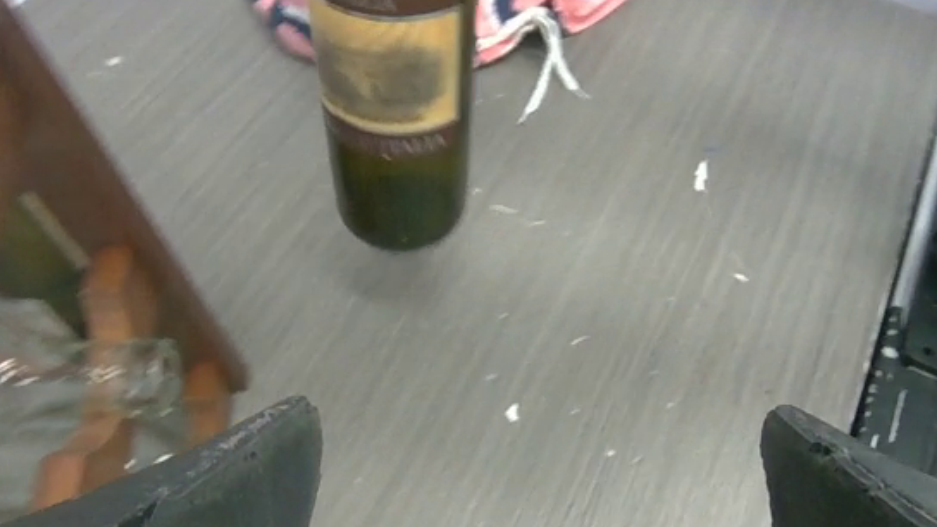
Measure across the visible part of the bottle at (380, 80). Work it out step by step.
True size: about 6.6 cm
Edges: (321, 80), (471, 80)
Apparent size = 471 - 321 = 150 px
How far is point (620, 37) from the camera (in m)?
0.619
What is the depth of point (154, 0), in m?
0.602
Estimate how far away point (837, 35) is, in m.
0.642
